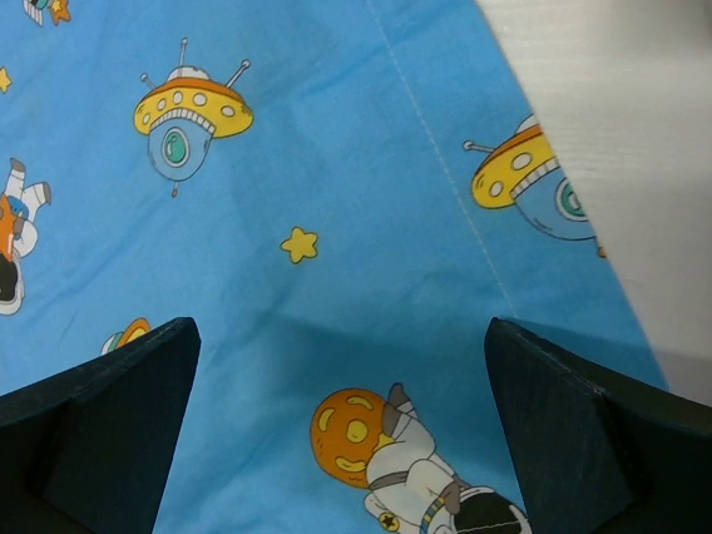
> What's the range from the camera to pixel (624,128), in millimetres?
135mm
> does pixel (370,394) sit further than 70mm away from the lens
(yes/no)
Yes
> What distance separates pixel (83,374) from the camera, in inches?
3.8in
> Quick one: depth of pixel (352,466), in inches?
6.7in
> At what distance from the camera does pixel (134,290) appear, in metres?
0.205m
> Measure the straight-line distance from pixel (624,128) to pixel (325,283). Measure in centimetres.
10.1cm
